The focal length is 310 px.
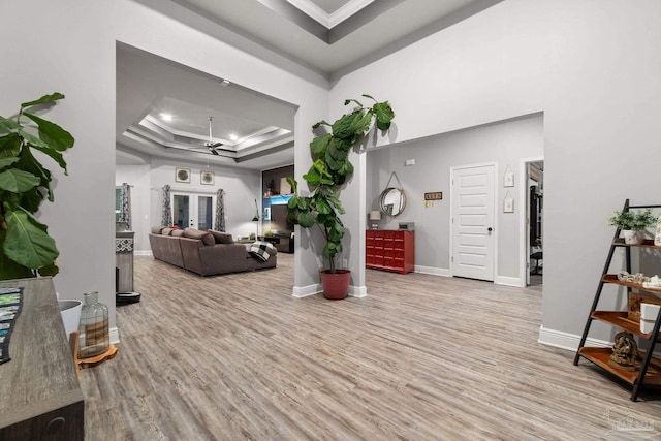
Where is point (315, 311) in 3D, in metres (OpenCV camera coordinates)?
(-0.17, 1.03, 3.47)

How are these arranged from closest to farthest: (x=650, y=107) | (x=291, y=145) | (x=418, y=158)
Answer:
(x=650, y=107), (x=418, y=158), (x=291, y=145)

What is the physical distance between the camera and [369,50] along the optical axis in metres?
3.78

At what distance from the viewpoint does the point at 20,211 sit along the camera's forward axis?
171 centimetres

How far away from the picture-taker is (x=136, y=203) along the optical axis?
8.52 m

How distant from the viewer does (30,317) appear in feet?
2.87

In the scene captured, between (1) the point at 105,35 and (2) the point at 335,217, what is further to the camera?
(2) the point at 335,217

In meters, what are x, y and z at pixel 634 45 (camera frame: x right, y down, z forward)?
(2.15, -1.24, 2.17)

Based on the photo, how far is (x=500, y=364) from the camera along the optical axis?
2227 millimetres

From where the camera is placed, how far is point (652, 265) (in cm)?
214

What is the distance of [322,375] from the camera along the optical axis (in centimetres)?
206

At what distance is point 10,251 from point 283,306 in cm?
254

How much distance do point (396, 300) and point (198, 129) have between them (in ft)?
21.0

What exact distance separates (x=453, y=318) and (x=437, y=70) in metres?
2.64

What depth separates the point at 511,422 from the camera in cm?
159

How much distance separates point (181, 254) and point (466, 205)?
5473 mm

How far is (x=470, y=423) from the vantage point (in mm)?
1586

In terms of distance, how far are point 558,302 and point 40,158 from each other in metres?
4.13

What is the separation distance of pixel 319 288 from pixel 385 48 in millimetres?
3212

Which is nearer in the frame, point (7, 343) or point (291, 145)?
point (7, 343)

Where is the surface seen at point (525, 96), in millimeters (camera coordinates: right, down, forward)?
(1673, -1065, 2629)

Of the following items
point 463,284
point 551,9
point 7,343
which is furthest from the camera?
point 463,284
